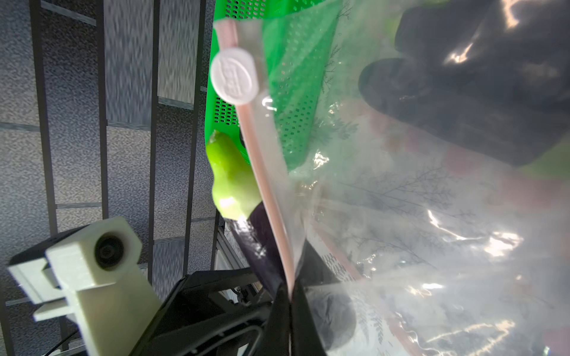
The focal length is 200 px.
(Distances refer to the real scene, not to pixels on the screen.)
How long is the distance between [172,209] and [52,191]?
22.7 centimetres

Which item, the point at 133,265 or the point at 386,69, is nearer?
the point at 133,265

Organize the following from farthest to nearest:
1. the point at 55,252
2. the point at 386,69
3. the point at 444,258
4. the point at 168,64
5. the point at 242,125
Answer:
the point at 168,64 > the point at 386,69 > the point at 444,258 > the point at 55,252 > the point at 242,125

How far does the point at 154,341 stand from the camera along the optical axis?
0.111 metres

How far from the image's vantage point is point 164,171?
0.522 meters

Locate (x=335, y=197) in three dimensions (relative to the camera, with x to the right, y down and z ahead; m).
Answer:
(0.064, 0.022, 0.264)

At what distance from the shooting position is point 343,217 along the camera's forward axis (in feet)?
0.833

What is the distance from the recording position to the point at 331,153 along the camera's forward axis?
0.888 ft

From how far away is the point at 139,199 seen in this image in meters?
0.506

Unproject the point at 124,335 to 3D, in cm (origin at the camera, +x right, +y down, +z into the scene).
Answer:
(-10.0, 8.9, 12.1)

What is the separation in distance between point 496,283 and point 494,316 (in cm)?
2.3

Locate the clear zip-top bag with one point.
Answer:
[400,216]

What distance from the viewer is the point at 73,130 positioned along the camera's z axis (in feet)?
1.331

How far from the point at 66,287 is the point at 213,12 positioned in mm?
593

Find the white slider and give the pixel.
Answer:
(234, 77)

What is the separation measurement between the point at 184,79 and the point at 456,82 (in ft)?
1.772

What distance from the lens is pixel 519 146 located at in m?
0.137

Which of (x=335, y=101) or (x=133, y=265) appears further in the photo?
(x=335, y=101)

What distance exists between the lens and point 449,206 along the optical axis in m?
0.168
